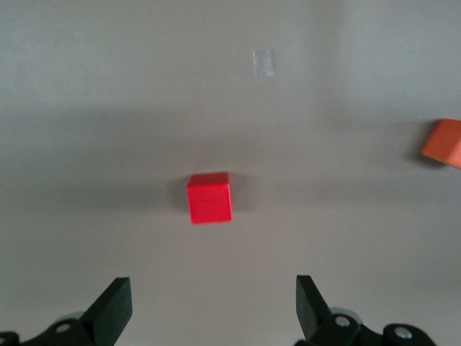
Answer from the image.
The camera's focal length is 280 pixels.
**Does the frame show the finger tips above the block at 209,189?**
no

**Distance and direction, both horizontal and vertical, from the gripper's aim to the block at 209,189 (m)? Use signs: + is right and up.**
-0.017, +0.034

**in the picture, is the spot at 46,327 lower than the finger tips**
yes

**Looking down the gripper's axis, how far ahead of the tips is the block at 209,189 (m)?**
0.159

